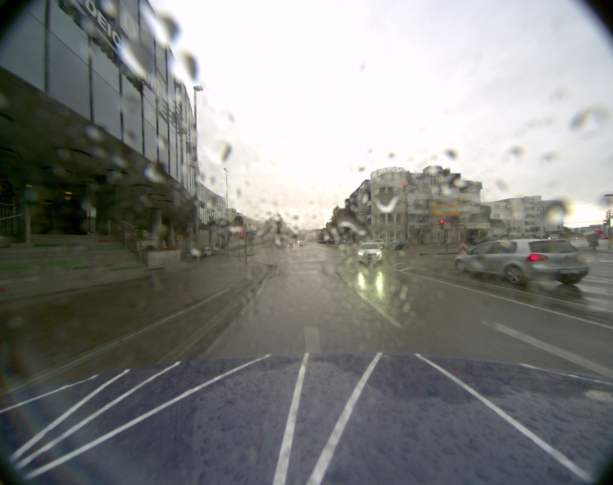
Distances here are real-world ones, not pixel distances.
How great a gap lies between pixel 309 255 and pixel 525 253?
62.4 ft

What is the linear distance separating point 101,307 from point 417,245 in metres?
33.4

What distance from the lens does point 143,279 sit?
9.26 meters

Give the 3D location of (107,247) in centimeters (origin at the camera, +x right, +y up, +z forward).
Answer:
(-925, -13, 992)

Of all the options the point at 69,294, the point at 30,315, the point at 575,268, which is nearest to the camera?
the point at 30,315

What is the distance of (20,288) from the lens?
6.29 meters

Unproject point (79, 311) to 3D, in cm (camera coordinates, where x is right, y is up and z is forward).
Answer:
(-569, -165, 535)

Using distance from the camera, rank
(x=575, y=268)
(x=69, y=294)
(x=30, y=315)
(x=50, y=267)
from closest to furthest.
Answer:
(x=30, y=315)
(x=575, y=268)
(x=69, y=294)
(x=50, y=267)

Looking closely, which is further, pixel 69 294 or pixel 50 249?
pixel 50 249

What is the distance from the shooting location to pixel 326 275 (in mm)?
10613

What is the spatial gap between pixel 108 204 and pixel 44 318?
8.40 m

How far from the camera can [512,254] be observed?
704cm

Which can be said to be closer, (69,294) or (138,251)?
(69,294)

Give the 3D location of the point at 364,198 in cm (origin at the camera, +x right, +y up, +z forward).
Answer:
(1648, 1360, 6279)

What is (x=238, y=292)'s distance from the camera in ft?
23.4

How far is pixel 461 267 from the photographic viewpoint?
945cm

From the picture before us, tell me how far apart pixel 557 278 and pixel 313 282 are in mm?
7406

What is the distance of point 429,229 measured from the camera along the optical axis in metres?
51.1

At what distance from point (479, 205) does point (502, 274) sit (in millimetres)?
56883

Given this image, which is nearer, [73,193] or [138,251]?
[138,251]

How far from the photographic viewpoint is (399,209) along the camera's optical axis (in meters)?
48.5

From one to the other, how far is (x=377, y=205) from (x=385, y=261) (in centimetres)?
3827

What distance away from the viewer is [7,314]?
5079mm
